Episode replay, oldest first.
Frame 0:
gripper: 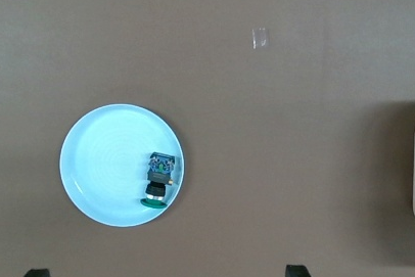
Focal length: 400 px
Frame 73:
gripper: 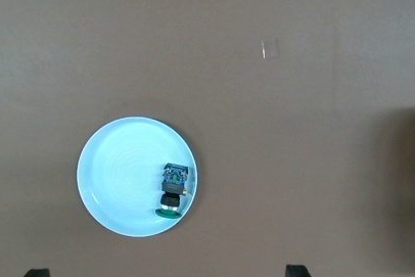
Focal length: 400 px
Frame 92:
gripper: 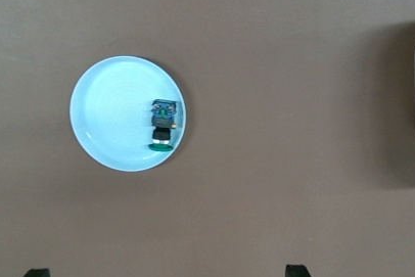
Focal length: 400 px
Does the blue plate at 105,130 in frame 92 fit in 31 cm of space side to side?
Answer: Yes.
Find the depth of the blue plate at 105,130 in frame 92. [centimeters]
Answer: Its depth is about 64.0 cm.
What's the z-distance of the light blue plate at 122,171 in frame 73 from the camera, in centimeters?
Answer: The camera is 61.1 cm from the light blue plate at 122,171 in frame 73.
